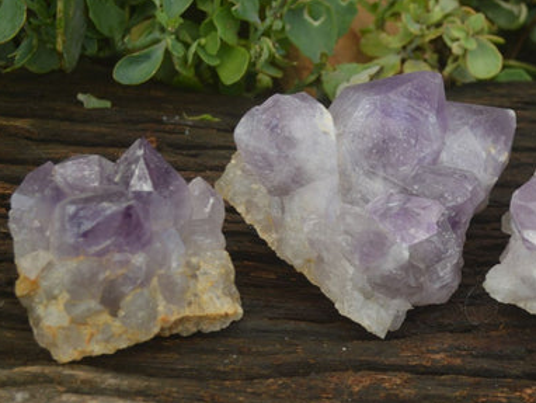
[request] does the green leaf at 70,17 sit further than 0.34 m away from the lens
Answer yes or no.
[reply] Yes.
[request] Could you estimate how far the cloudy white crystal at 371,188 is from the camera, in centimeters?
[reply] 56.7 cm or so.
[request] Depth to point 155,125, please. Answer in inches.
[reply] Looks like 24.1 in.
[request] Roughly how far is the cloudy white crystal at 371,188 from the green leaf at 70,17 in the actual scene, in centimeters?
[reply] My estimate is 14.1 cm.
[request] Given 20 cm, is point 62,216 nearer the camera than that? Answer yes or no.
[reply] No.
